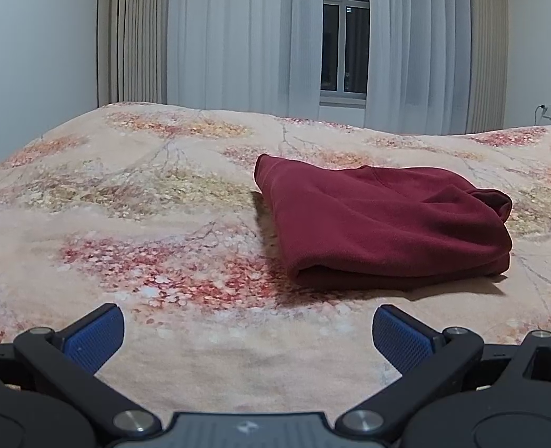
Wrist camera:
the bed at (34,247) camera depth: 11.0 inches.
the sheer curtains at (244,0) camera depth: 96.4 inches.
the spot at (88,278) camera depth: 9.4 inches.
the spot at (80,121) camera depth: 28.2 inches.
the spot at (209,268) camera depth: 11.6 inches.
the spot at (418,10) camera depth: 97.5 inches.
the spot at (260,278) depth from viewpoint: 11.5 inches.
